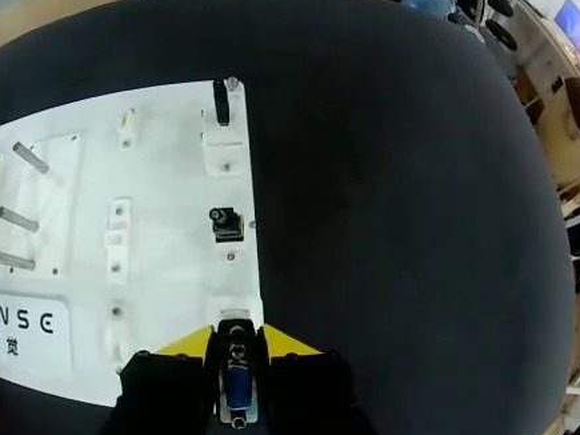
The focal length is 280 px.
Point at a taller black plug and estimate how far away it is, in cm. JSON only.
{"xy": [222, 100], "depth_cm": 16.1}
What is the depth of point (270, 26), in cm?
24.7
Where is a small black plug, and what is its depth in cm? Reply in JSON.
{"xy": [224, 224], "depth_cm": 16.0}
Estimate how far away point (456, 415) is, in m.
0.148
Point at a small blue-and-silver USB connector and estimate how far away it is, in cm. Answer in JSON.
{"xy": [238, 384], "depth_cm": 9.2}
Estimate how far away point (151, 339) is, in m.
0.163
